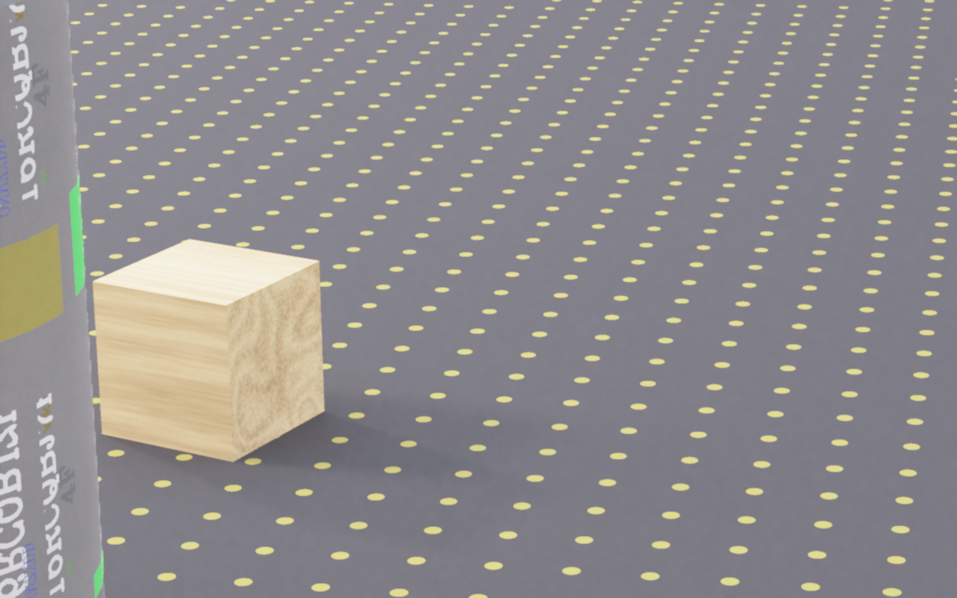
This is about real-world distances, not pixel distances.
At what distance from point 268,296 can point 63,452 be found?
199mm

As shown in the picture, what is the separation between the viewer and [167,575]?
2.019 feet

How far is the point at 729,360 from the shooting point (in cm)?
74.7

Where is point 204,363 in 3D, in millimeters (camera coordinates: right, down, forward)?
(-68, 16, 677)

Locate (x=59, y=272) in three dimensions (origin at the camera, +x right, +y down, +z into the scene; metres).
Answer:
(-0.073, -0.005, 0.480)

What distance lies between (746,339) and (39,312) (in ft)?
1.067

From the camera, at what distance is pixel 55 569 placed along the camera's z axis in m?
0.490

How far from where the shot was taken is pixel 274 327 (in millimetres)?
688

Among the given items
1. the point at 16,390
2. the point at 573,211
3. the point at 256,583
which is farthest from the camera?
the point at 573,211

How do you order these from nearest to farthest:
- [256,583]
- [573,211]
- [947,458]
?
[256,583] < [947,458] < [573,211]

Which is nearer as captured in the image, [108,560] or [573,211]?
[108,560]

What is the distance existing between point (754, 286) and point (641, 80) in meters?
0.260

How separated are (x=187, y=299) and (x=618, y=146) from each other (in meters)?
0.317

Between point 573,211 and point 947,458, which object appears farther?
point 573,211

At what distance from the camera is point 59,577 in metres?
0.491

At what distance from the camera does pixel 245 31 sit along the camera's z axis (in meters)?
1.147

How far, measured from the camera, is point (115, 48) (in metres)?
1.121

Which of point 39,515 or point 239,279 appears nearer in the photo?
point 39,515

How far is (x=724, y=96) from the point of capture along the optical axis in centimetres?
102.9

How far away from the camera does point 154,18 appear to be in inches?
46.25

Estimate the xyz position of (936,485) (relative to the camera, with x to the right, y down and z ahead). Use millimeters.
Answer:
(110, 45, 659)

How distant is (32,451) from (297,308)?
0.221 m

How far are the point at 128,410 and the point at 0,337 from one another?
22.8 cm
